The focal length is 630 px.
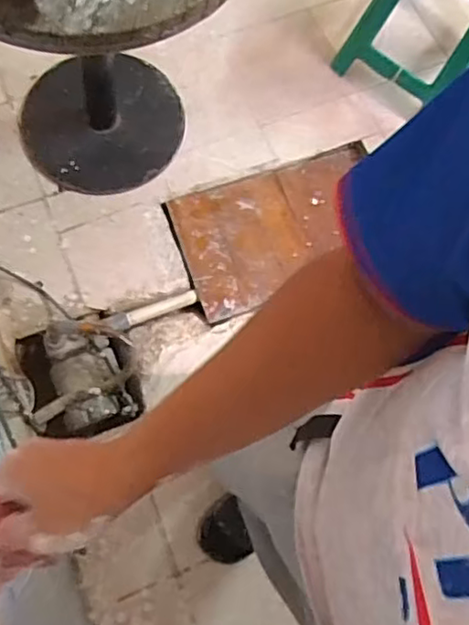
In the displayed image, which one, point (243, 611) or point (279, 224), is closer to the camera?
point (243, 611)

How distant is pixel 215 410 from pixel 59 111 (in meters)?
1.319

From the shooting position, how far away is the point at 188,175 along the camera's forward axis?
5.108 ft

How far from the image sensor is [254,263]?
5.031 feet

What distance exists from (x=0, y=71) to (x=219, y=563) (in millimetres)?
1317

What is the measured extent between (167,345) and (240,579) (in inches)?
19.35

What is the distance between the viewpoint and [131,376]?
1.423 meters

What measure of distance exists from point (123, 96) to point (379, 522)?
1398 millimetres

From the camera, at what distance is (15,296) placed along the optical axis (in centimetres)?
143.7

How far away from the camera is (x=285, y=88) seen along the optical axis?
165.9 cm

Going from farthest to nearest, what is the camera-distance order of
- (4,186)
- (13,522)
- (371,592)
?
(4,186) → (13,522) → (371,592)

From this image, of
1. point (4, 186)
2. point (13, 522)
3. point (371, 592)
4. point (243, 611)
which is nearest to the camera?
point (371, 592)

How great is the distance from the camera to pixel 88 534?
435mm

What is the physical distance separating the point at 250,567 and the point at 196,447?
0.991 meters

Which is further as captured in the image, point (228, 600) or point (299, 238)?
point (299, 238)

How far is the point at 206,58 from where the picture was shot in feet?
5.438

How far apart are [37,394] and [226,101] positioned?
2.903 ft

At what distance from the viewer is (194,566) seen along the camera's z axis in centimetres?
134.9

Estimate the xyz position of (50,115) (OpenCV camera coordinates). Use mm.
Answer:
(-479, -513, 1545)

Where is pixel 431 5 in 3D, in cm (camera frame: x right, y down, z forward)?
(53.9, -83.9, 166.4)

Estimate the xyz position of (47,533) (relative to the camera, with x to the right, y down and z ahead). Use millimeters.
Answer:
(-127, 146, 435)

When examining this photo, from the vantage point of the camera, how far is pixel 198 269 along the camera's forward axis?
1518mm

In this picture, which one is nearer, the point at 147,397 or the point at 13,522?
the point at 13,522
